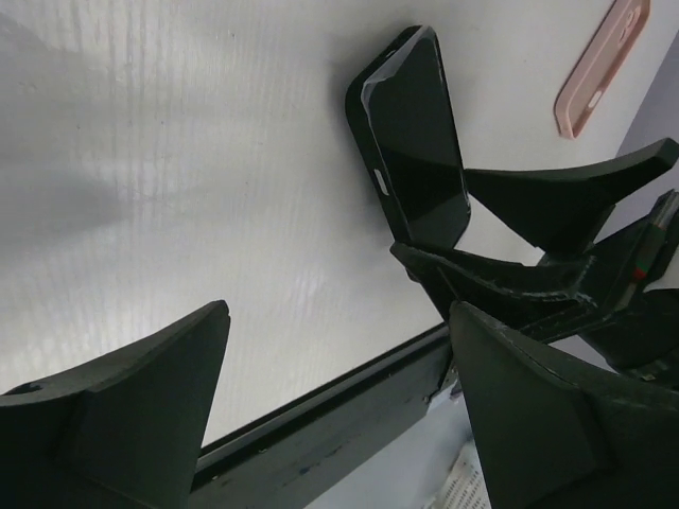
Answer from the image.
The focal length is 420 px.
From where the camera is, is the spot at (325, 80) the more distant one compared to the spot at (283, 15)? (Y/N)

Y

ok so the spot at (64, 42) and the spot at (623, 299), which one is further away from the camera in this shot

The spot at (623, 299)

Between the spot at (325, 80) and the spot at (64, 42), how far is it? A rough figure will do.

Around 106 mm

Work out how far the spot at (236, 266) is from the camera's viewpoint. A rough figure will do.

Around 212 mm

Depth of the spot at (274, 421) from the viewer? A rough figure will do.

Around 309 mm

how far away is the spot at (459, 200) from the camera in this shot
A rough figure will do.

Around 287 mm

